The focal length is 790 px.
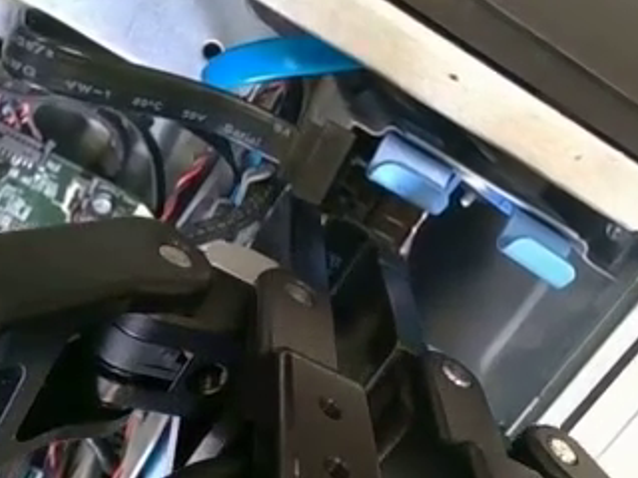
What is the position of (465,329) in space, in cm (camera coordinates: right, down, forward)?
(4.1, 2.6, 22.2)

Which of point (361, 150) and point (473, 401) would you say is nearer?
point (473, 401)

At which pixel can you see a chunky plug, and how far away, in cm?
(314, 166), 14.8 cm

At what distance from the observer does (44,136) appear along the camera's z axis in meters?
0.29

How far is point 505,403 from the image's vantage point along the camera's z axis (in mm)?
189

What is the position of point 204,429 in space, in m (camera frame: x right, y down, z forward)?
(-0.017, 0.027, 0.112)

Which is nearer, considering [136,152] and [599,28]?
[599,28]

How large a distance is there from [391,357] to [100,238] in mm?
52

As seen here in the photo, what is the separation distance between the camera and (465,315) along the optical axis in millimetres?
225

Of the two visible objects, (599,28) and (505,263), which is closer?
(599,28)

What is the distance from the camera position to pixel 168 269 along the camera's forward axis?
0.11 metres

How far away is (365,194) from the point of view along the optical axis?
0.16 meters

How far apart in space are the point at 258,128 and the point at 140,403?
0.06 m

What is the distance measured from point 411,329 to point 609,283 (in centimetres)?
5.5

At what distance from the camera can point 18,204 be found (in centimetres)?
29.6

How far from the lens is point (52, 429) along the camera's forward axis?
3.92 inches

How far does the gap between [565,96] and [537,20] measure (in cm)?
1.4

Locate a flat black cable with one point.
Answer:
(128,86)

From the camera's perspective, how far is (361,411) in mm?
97
